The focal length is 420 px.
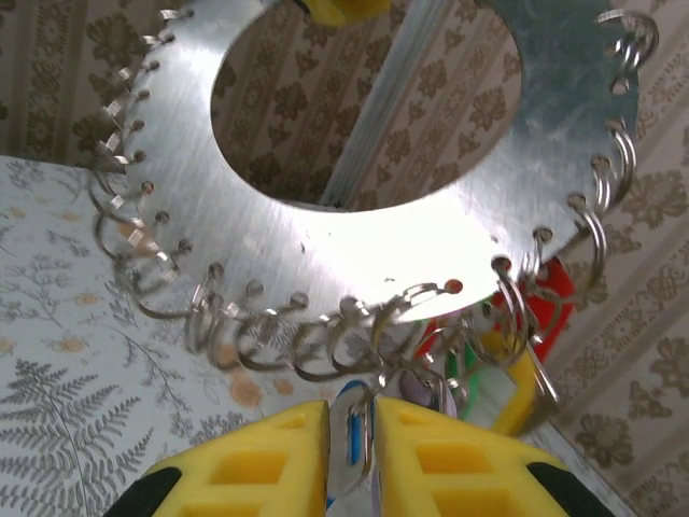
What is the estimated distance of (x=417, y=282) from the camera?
0.094 meters

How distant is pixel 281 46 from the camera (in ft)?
2.253

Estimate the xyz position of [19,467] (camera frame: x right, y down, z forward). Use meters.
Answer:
(-0.200, 0.128, 0.254)

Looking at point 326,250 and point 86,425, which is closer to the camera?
point 326,250

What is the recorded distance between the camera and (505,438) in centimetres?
7.0

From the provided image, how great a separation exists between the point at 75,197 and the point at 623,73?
0.564 m

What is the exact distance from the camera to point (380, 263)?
0.096m

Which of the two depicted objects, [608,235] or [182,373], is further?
[608,235]

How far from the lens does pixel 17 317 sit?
13.27 inches

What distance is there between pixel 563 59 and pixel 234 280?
99 millimetres

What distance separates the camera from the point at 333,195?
92.3 cm

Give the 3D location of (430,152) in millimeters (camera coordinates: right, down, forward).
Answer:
(150, -193, 766)

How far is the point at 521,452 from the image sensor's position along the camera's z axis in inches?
2.57

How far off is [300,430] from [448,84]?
77.2cm

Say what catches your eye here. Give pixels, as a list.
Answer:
- blue key (354, 439)

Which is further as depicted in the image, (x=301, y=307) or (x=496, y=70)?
(x=496, y=70)

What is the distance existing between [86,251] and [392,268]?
44.2cm

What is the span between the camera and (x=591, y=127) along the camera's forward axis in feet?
0.323
